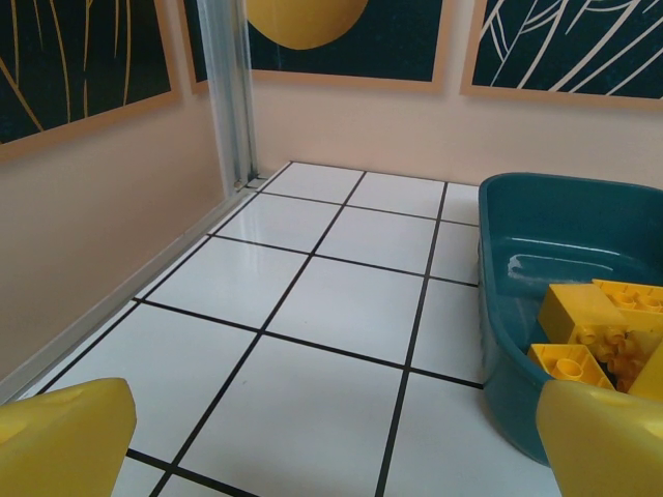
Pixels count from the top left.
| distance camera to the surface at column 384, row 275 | 13.1 in |
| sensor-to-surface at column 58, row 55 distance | 11.7 in |
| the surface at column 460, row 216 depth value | 16.5 in |
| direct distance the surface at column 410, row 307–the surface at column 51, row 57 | 12.5 in |
